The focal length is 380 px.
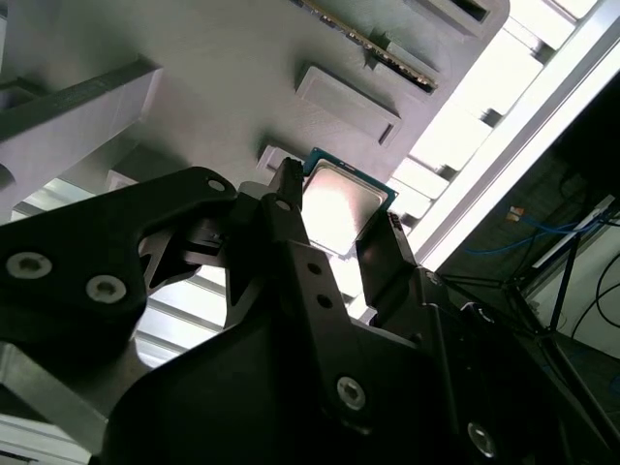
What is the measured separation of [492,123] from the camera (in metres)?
0.22

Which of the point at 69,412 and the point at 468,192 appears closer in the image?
the point at 69,412

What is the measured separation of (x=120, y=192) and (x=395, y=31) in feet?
0.53

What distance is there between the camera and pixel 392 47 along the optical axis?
0.18m

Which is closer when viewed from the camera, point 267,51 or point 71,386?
point 71,386

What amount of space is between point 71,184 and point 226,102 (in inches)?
4.79

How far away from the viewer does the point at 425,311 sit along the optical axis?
0.10m

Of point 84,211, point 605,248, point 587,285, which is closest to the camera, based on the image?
point 84,211

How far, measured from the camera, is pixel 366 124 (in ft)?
0.69

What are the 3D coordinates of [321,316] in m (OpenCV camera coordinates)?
(0.002, 0.017, 0.077)

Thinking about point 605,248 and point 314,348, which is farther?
point 605,248

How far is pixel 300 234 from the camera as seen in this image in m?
0.10

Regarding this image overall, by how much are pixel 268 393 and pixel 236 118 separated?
0.589ft

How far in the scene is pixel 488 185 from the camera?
0.24 metres

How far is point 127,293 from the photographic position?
0.07 m

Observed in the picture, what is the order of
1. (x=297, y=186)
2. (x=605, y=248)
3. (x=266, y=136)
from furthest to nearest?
(x=605, y=248) > (x=266, y=136) > (x=297, y=186)

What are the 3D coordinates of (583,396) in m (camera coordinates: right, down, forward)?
(0.658, 0.399, 0.910)

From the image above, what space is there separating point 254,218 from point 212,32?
0.13 meters

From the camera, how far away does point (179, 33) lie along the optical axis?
19.3 centimetres

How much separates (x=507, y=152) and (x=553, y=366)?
987 mm

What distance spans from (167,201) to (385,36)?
152 mm

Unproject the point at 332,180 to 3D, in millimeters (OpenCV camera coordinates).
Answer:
(9, -19, 146)

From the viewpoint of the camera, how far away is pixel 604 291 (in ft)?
3.95
